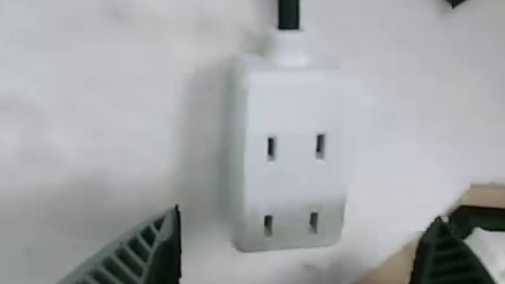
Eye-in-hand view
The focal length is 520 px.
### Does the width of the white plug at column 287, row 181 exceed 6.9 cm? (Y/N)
N

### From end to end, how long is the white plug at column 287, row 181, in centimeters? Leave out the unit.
6.1

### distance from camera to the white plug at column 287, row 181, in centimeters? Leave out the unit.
13.9

